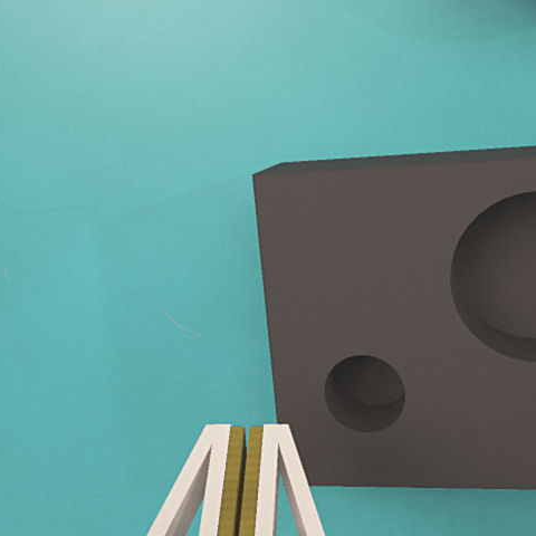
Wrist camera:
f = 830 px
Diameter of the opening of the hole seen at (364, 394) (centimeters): 1.7
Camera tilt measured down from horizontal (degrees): 70
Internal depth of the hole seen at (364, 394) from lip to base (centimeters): 1.5
